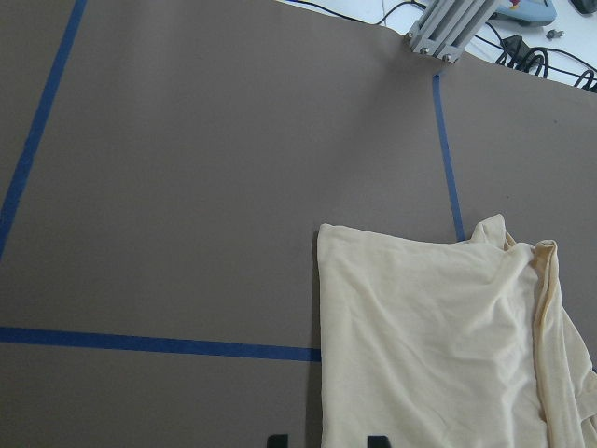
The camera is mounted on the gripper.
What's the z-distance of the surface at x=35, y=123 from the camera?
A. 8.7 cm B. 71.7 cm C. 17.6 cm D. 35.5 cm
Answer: D
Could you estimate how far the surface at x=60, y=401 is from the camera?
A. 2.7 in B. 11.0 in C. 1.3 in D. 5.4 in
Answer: B
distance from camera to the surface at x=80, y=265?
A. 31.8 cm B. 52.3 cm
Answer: A
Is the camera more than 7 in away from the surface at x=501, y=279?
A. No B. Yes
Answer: B
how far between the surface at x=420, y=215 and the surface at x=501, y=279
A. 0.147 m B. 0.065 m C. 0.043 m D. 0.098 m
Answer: D
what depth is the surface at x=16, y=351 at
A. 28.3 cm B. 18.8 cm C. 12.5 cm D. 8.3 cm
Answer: A
